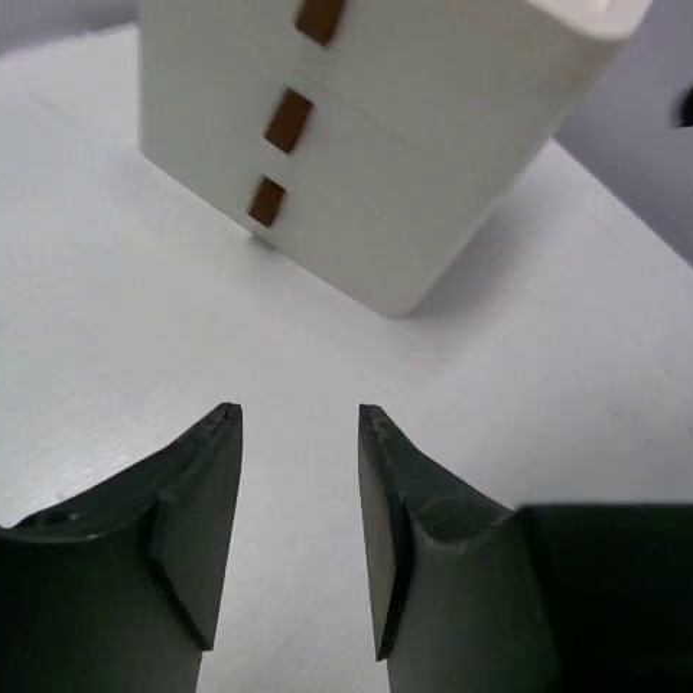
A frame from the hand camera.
[request] Robot, how far forward along the approach axis is the organizer at (360, 130) from your fingertips (inches)? Leave out the unit.
[reply] 9.2
[request] right of the claw: the organizer at (360, 130)? True or false?
[reply] true
